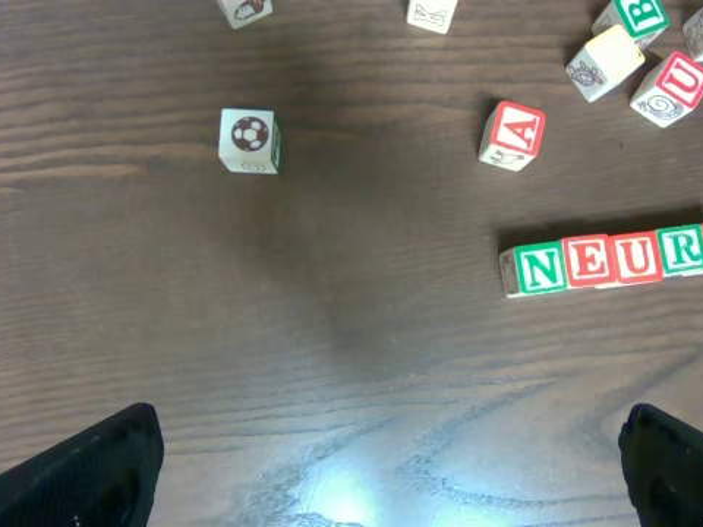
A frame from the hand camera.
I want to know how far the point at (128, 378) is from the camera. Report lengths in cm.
29.4 cm
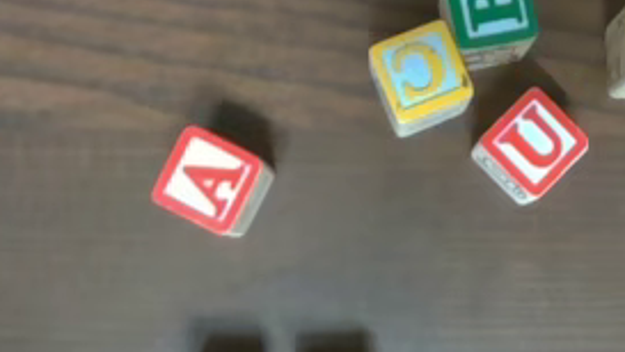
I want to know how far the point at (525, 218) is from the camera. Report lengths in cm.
28.8 cm
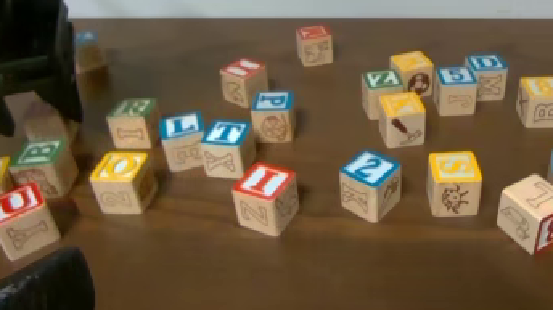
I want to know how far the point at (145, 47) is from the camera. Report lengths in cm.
59.0 cm
